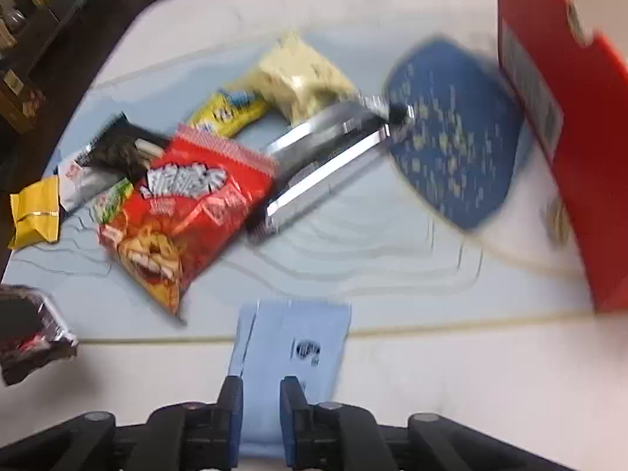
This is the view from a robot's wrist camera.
In actual dimensions, is the yellow sachet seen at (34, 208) or the red shiny snack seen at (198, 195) shorter in length? Answer: the yellow sachet
Horizontal position check: is the red shiny snack right or left of the yellow sachet in the image? Answer: right
